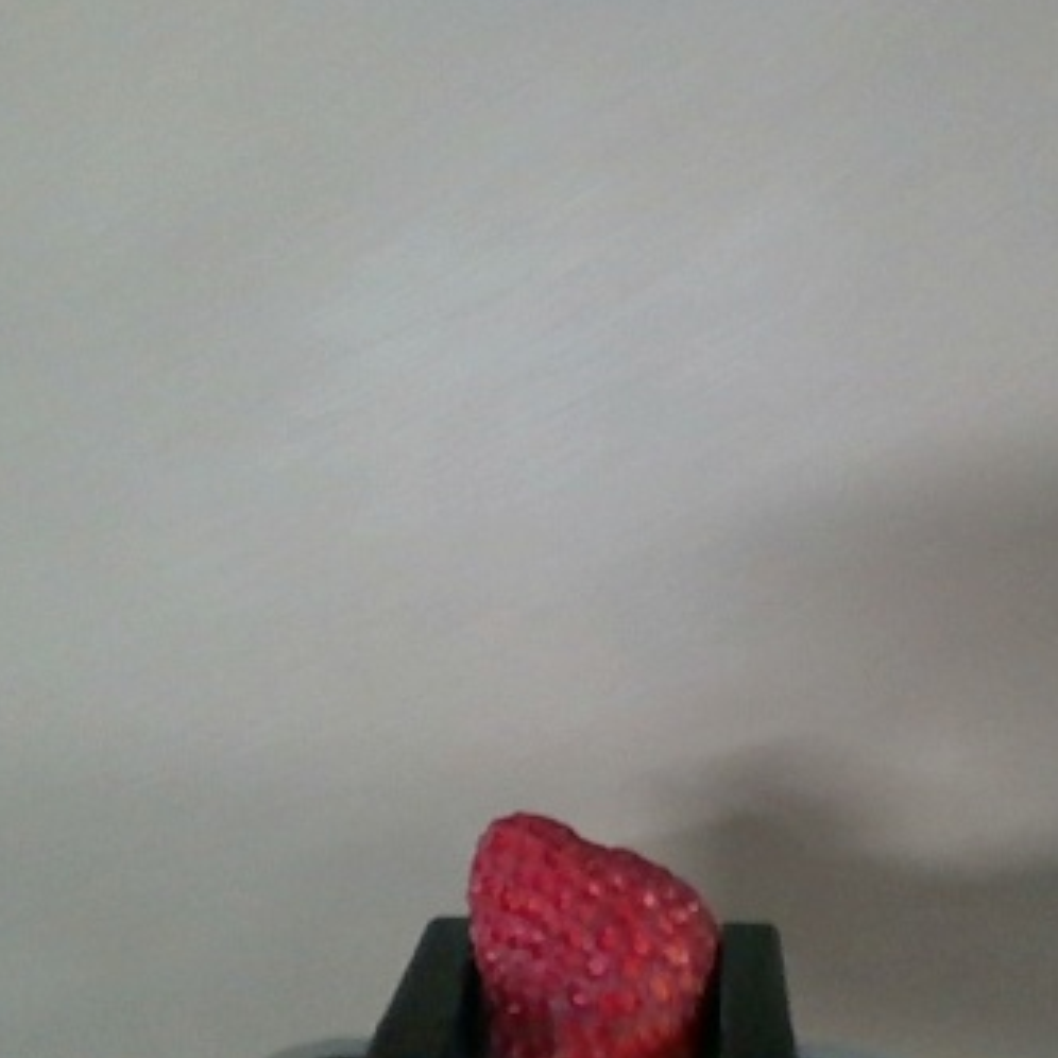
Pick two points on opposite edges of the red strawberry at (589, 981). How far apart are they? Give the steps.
Actual span ≈ 2.6 cm
Edges: (482, 981), (709, 981)
Apparent span = 709 - 482 = 227 px
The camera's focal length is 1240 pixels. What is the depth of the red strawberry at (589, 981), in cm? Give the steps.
Depth = focal length · actual span / apparent span = 1240 · 2.6 / 227 = 14.2 cm
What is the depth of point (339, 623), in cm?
20.2
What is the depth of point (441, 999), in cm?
13.7
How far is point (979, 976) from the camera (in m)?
0.187
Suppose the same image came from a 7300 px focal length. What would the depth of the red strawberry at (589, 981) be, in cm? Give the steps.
Depth = focal length · actual span / apparent span = 7300 · 2.6 / 227 = 83.6 cm
